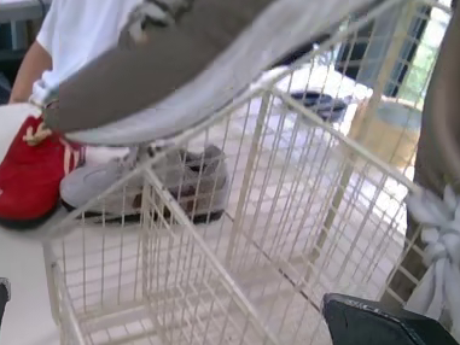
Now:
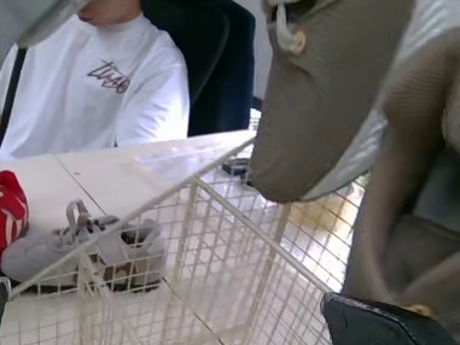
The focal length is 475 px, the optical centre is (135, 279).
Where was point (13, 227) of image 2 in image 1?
[71, 157]
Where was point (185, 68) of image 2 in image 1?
out of view
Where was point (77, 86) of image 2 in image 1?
hidden
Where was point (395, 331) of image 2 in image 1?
on the gripper
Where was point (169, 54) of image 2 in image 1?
out of view
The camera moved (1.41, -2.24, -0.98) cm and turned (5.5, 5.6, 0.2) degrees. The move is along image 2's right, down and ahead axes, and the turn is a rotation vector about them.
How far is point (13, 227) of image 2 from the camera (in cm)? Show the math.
Same point in image 1: (71, 157)
Lens distortion: small
Without the rotation = (71, 157) rotated by (-5.5, -5.6, -0.2) degrees = (24, 203)
Shift in y = 203 - 227 = -24 px
Pixels from centre = 203 - 279 = -76 px
Depth = (focal length * move down - pixels from centre * move ahead) / shift = (475 * (-2.24) - (-76) * (-0.98)) / (-24) = (-1064 - 74.48) / (-24) = -1138.48 / (-24) = 47.4 cm
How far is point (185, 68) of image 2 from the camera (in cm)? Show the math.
Same point in image 1: out of view, so can't triangulate
Depth: about 89.6 cm
